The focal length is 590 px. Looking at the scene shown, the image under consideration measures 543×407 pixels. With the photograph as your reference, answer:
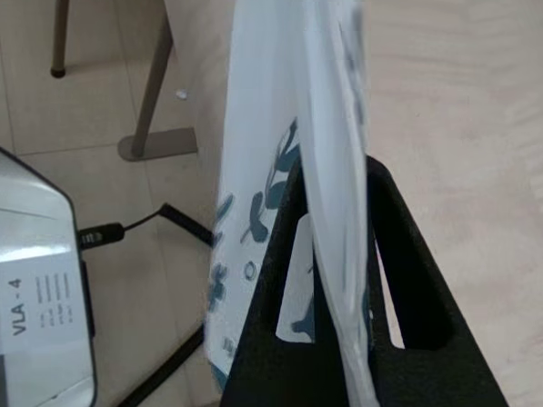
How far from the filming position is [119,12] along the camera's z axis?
42.48 inches

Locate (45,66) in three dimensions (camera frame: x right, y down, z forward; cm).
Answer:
(-38.8, -23.7, 101.4)

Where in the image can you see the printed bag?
(296, 130)

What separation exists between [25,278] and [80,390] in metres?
0.139

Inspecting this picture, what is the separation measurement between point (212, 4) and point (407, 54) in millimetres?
93

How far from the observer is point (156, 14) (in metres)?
1.099

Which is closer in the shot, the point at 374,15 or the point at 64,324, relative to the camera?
the point at 374,15

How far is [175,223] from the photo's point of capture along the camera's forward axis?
0.993 m

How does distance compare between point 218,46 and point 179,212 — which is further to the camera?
point 179,212

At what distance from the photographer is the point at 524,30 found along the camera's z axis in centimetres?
30.0

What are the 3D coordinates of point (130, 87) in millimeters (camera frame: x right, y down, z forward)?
(-249, -207, 1043)

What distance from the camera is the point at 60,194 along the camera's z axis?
0.716 metres

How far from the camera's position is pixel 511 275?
25.7 cm

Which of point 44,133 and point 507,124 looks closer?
point 507,124

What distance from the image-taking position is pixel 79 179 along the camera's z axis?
974mm

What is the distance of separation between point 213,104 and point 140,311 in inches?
28.90

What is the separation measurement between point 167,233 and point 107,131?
206mm

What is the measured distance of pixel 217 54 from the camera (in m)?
0.263
